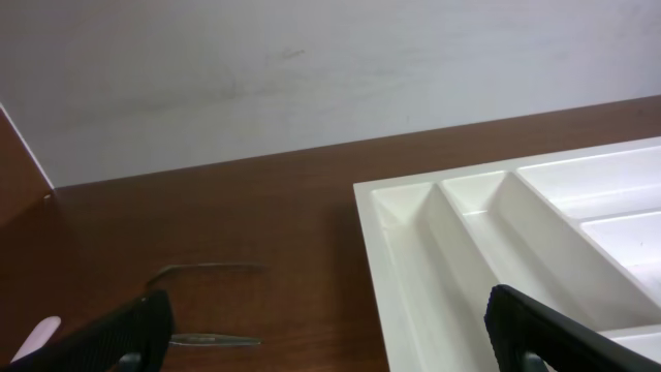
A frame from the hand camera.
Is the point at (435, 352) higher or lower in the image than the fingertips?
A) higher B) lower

B) lower

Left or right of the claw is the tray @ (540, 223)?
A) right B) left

A) right

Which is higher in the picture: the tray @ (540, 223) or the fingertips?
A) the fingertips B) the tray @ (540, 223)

B) the tray @ (540, 223)

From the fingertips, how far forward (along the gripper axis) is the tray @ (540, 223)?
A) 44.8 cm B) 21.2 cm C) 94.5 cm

B) 21.2 cm

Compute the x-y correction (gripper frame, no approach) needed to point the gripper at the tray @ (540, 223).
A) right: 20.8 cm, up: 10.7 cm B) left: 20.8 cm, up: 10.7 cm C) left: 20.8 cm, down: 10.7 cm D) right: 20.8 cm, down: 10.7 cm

D) right: 20.8 cm, down: 10.7 cm

